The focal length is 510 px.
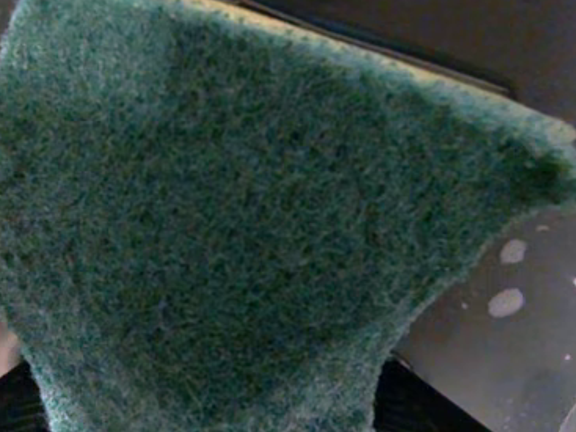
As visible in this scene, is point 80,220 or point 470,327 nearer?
point 80,220

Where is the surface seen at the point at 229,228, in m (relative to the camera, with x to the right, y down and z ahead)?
(-0.008, 0.002, 0.067)

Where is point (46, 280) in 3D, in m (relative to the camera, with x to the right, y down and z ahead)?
(-0.035, 0.009, 0.070)

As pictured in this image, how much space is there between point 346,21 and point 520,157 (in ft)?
0.104

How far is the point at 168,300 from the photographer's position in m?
0.069

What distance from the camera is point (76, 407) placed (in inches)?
2.94

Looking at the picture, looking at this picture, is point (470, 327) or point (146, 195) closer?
point (146, 195)

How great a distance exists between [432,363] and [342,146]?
0.178ft

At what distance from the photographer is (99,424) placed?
7.5 centimetres

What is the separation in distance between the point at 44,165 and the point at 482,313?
3.11 inches

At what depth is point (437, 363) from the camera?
10.1cm

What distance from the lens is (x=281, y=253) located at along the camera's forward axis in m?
0.069

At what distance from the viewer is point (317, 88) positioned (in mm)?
64

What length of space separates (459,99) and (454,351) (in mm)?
53

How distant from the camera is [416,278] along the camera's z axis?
0.236ft

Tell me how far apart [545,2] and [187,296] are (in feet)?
0.225

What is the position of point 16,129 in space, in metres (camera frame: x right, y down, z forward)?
(-0.038, -0.012, 0.066)

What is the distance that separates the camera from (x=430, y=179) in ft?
0.224

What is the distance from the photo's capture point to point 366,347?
0.244ft

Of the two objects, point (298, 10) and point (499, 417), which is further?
point (499, 417)

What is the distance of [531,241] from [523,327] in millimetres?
17
